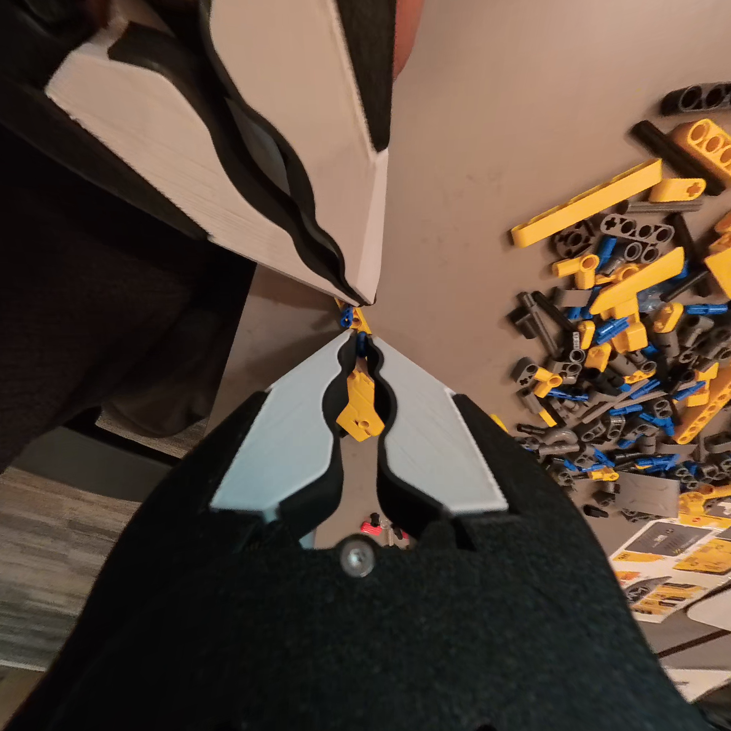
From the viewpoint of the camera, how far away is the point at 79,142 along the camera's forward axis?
70mm

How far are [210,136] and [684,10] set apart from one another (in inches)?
6.14

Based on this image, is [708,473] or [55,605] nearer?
[708,473]

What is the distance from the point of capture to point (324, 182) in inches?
3.19

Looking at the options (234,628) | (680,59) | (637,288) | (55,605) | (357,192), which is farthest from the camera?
(55,605)

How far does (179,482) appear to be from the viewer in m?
0.07

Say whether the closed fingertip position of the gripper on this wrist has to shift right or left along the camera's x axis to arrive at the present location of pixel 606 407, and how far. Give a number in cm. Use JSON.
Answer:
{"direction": "right", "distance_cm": 14.0}

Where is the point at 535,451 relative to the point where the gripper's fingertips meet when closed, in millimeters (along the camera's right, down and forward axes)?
(110, 70, 46)

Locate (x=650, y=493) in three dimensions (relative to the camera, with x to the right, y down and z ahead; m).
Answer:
(0.185, 0.083, 0.199)

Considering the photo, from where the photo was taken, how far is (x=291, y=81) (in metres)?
0.06

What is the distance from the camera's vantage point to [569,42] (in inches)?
4.11

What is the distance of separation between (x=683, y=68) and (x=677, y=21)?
0.01 metres

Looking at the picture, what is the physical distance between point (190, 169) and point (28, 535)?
7.966 ft

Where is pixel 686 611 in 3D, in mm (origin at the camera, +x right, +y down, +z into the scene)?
(336, 258, 322)

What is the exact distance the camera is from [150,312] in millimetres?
165

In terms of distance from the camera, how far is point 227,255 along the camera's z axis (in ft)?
0.56

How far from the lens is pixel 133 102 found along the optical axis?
0.07 meters

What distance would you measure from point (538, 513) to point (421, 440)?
0.03 m

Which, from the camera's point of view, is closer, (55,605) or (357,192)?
(357,192)

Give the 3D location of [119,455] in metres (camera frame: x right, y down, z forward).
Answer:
(-0.264, 0.097, 0.329)

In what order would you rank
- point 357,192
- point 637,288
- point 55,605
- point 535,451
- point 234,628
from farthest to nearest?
point 55,605 → point 535,451 → point 637,288 → point 357,192 → point 234,628

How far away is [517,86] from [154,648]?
177 mm

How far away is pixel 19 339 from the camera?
12.4 centimetres

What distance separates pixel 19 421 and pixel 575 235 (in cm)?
26.3

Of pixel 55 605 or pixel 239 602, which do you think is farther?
pixel 55 605

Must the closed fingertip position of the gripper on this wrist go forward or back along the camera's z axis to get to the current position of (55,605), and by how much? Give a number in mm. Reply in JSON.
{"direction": "forward", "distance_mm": 1828}

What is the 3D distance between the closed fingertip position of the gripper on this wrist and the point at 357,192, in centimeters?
7.6
